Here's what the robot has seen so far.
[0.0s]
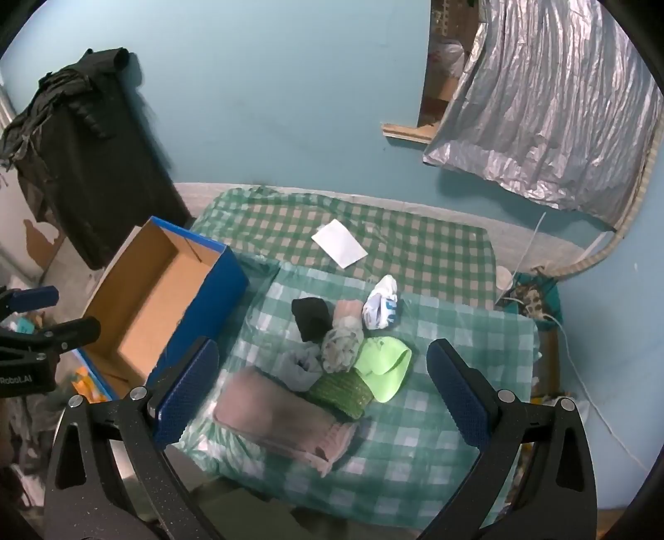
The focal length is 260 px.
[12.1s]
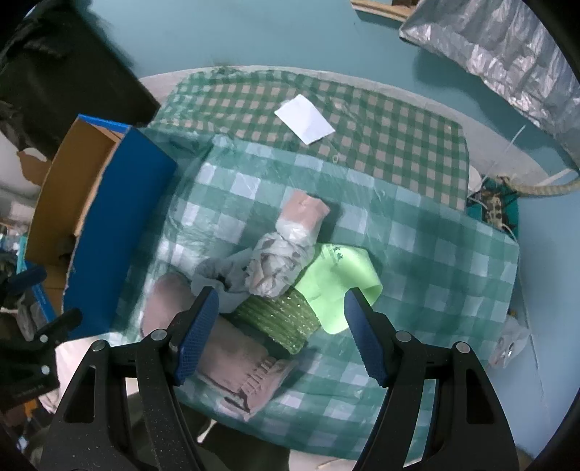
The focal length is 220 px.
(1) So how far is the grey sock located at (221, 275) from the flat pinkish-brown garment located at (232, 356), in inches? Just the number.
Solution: 3.4
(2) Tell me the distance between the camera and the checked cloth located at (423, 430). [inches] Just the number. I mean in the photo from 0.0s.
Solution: 12.0
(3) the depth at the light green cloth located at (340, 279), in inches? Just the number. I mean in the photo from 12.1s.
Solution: 8.8
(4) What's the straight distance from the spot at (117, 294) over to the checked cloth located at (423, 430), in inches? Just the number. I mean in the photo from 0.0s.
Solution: 23.6
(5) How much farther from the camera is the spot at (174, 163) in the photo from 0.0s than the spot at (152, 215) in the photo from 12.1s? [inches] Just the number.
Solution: 27.8
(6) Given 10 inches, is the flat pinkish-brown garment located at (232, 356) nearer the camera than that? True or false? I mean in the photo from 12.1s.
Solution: True
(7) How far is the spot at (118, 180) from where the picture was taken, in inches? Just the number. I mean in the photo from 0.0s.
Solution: 30.1
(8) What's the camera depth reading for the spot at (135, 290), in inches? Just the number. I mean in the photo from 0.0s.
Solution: 17.1
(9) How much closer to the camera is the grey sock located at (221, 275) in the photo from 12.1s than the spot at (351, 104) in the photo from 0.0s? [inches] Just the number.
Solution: 16.6
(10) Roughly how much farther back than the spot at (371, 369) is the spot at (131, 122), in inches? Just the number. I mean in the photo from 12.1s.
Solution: 31.7
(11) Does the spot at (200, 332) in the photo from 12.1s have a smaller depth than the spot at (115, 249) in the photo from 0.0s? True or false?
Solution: True
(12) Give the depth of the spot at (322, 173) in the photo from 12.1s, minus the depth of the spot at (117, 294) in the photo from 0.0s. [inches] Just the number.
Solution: -4.8
